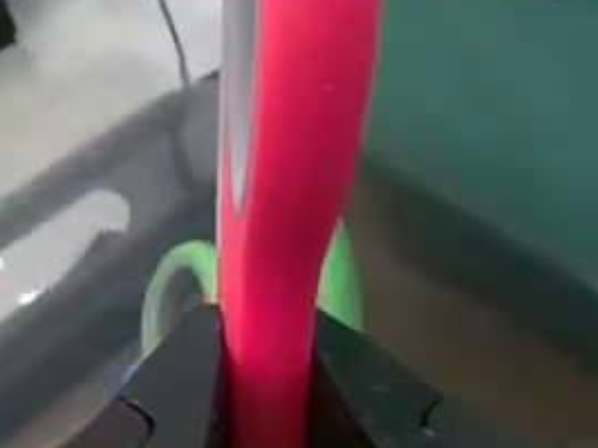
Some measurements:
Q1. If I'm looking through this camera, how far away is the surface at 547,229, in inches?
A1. 6.7

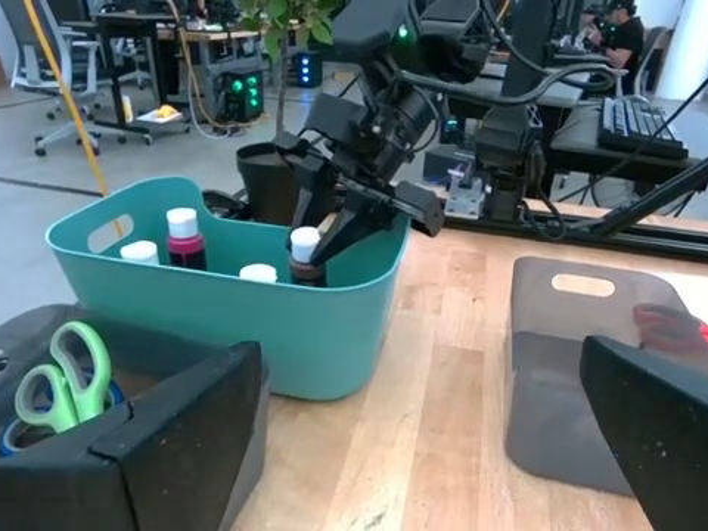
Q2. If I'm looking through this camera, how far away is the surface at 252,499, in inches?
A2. 12.2

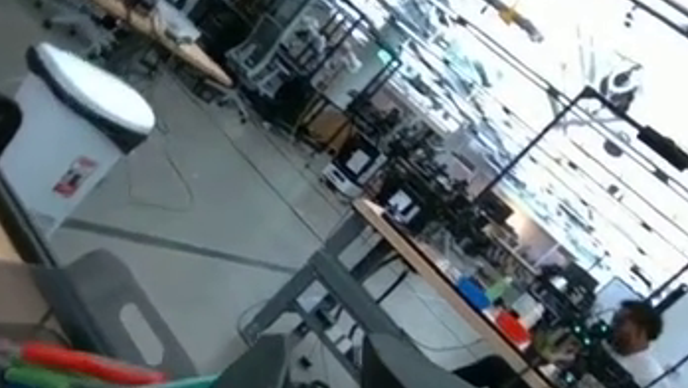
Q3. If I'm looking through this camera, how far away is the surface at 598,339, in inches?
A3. 107.5

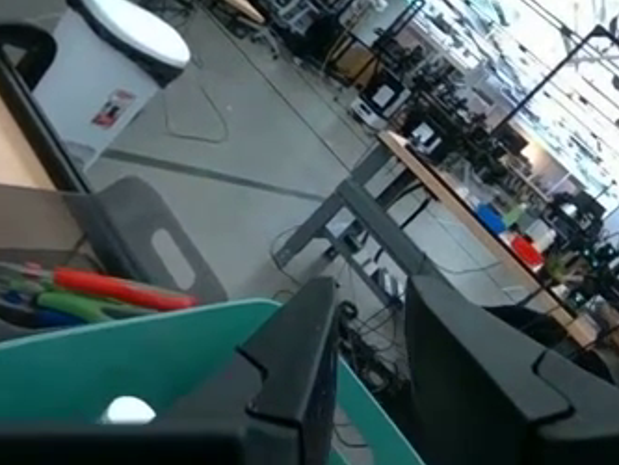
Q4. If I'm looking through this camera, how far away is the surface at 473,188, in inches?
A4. 112.2

